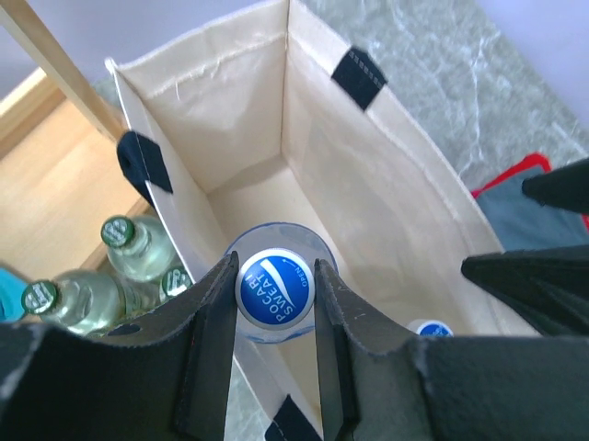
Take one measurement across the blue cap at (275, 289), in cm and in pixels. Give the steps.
Physical size ≈ 2.9 cm
Edge pixels: (275, 248), (275, 329)
Size in the image = 329 − 248 = 81 px
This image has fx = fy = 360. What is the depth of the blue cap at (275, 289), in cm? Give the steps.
Depth = focal length × physical size / size in the image = 360 × 2.9 / 81 = 12.9 cm
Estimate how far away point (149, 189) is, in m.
0.211
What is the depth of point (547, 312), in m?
0.170
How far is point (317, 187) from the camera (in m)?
0.444
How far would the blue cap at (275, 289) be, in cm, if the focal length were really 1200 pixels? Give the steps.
Depth = focal length × physical size / size in the image = 1200 × 2.9 / 81 = 43.0 cm
